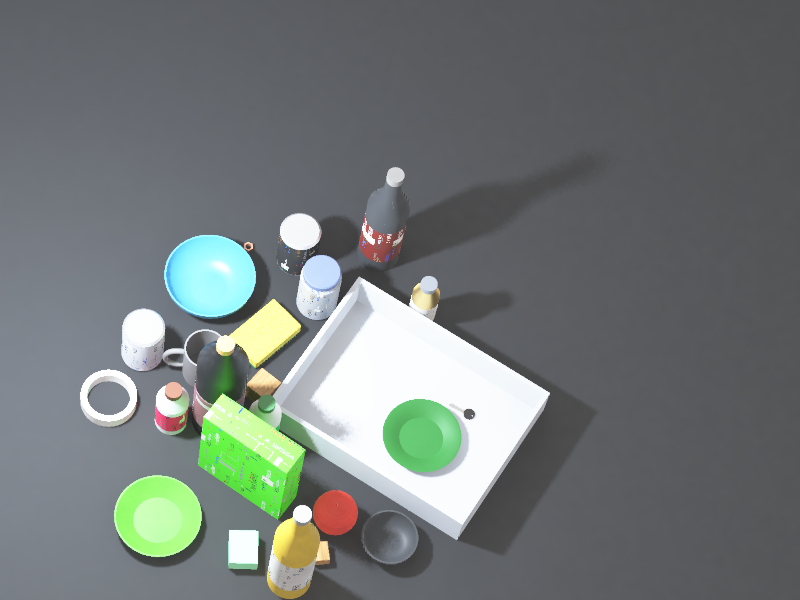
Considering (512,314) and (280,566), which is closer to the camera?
(280,566)

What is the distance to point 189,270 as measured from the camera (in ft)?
16.022

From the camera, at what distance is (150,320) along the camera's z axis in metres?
4.719

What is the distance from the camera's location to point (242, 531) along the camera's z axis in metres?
4.653

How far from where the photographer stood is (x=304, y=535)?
4.436 meters

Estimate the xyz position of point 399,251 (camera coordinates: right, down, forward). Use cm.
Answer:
(-0.1, -8.8, 490.9)

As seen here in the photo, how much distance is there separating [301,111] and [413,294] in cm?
47.3

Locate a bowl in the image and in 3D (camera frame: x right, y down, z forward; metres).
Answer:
(209, 276), at (-0.343, -0.042, 4.887)

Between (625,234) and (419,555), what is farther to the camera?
(625,234)

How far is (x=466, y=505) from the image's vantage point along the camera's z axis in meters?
4.748

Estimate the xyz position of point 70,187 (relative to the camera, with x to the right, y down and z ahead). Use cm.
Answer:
(-60.0, -20.5, 493.9)

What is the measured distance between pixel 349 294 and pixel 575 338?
1.399 feet

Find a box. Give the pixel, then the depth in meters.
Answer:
[243, 549], 4.639 meters

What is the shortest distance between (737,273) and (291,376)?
34.55 inches

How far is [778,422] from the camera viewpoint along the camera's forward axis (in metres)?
4.889

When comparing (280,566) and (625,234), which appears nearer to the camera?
(280,566)

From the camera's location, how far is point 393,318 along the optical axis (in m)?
4.875

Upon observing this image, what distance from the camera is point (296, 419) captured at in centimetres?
470.5

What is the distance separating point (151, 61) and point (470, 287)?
0.741 meters
